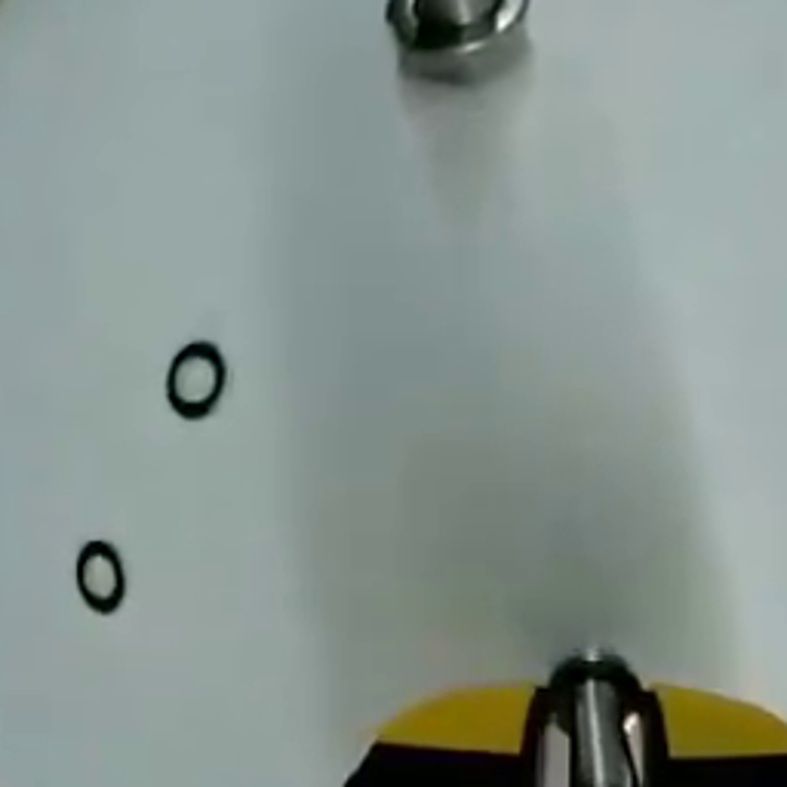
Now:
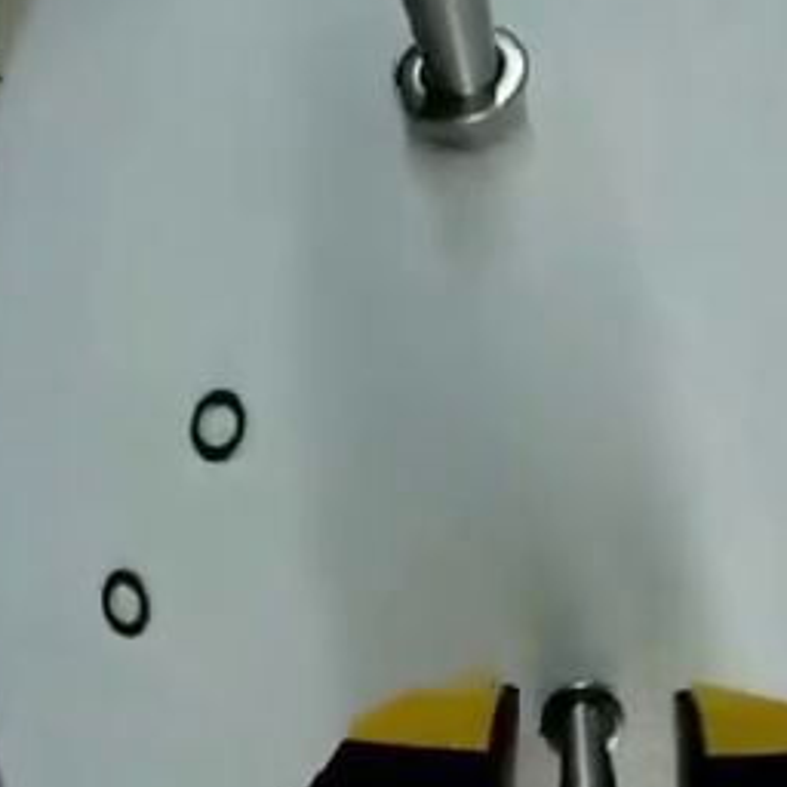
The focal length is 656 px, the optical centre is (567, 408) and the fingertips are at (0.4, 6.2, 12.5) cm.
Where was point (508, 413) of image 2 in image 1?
[504, 365]
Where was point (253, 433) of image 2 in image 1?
[233, 388]
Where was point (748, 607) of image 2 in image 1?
[752, 585]
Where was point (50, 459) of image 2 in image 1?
[28, 425]
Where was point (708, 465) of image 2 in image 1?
[714, 427]
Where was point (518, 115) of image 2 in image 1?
[518, 45]
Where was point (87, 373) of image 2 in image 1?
[65, 332]
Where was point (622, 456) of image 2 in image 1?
[623, 415]
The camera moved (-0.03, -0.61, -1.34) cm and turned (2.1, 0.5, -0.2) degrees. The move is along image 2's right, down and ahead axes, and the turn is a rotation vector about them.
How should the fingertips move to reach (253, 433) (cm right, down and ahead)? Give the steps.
Same point in image 1: (233, 388)
Lens distortion: too large to triangulate
Estimated depth ~ 15.5 cm
Right of the camera ~ -8.1 cm
Down from the camera ~ 0.6 cm
Offset = (right, down, depth) - fingertips = (-8.1, 0.6, 15.5) - (0.4, 6.2, 12.5) = (-8.5, -5.6, 3.0) cm
Would closing now pinch that exact spot? no
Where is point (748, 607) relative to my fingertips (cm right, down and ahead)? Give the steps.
Same point in image 1: (752, 585)
Lens distortion: too large to triangulate
Estimated depth ~ 14.8 cm
Right of the camera ~ 4.3 cm
Down from the camera ~ 4.8 cm
Offset = (right, down, depth) - fingertips = (4.3, 4.8, 14.8) - (0.4, 6.2, 12.5) = (3.9, -1.4, 2.3) cm
Would closing now pinch that exact spot? no
